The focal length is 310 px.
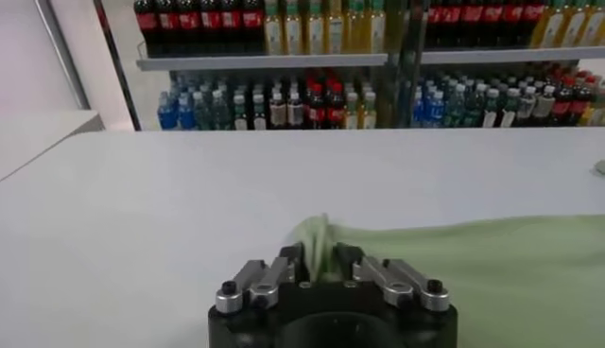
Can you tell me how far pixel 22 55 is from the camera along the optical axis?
1.556m

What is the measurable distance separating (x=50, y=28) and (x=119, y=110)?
50.4cm

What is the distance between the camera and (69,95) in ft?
5.713

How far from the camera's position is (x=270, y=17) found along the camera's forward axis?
1.017m

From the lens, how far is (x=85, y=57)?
5.647ft

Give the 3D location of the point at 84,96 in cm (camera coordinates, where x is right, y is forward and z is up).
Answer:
(-130.0, 180.9, 47.1)

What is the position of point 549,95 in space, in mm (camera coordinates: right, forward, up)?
(832, 1047, 279)

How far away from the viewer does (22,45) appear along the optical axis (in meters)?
1.542

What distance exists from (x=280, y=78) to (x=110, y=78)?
4.055 feet

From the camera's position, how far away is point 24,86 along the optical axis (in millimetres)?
1598

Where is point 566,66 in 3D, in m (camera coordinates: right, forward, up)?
(0.964, 1.134, 0.407)

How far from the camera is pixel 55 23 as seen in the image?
1.592m

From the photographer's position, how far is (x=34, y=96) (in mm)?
1641

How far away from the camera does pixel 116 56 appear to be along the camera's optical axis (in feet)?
3.187
